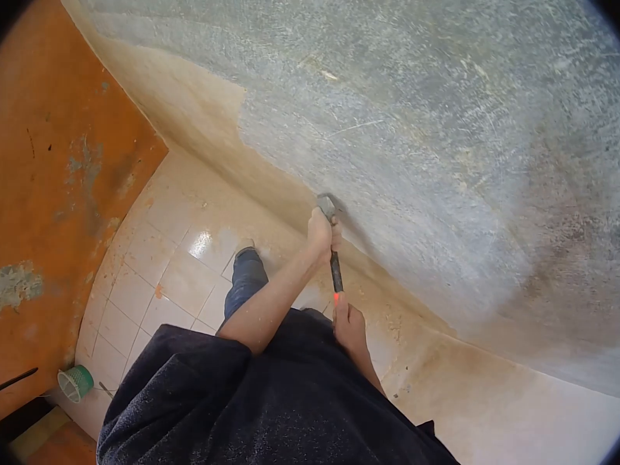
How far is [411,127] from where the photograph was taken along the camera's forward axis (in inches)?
7.21

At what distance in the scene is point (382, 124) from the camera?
20.6 centimetres

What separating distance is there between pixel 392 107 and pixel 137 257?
1.60m

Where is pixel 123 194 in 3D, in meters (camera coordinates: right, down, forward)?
(-1.135, -0.242, 1.114)

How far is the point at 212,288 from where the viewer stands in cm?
128.8

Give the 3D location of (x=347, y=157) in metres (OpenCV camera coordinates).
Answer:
(0.051, -0.101, 0.308)

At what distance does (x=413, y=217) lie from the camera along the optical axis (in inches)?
13.36

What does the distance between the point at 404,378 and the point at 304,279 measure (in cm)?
135.0

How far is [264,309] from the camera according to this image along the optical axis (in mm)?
363

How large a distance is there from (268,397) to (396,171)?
0.926 ft

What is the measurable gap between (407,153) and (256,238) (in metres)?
1.18

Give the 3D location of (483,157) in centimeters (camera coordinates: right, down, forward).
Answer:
(14.1, -6.2, 14.9)

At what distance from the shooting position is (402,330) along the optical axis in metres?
1.47

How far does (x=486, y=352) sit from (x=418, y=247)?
3.315 feet

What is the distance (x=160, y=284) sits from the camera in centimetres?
124.1

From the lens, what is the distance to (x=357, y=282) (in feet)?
4.67

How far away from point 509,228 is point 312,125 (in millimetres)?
266

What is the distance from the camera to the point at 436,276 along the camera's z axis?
488 mm
